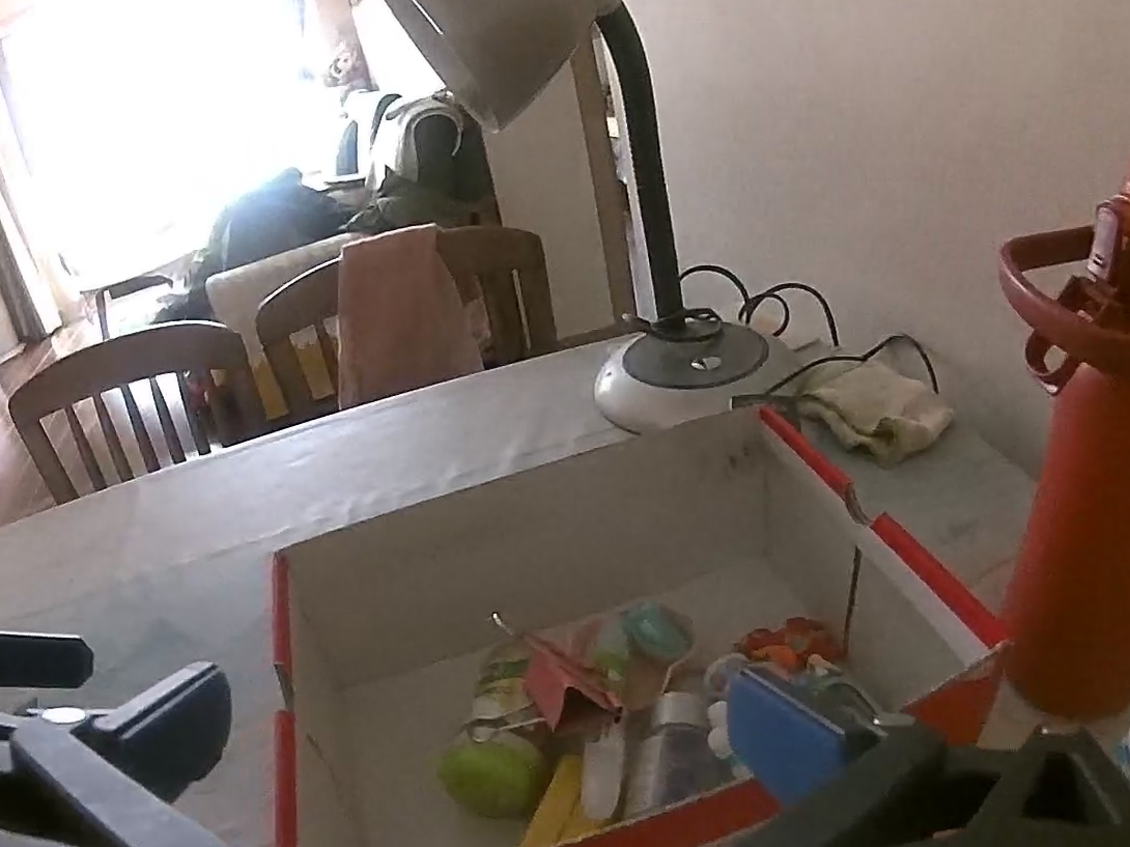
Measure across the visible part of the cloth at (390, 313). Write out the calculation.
Physical span ≈ 18.7 cm
Opposite edges: (339, 327), (459, 295)
Span in pixels = √((459 − 339)² + (327 − 295)²) = 124 px
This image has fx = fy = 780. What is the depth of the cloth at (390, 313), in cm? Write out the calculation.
Distance = focal length × physical span ÷ span in pixels = 780 × 18.7 ÷ 124 = 117.6 cm
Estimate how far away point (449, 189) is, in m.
2.04
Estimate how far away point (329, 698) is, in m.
0.40
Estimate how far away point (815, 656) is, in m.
0.37
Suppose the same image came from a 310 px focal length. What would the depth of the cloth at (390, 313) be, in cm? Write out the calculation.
Distance = focal length × physical span ÷ span in pixels = 310 × 18.7 ÷ 124 = 46.8 cm
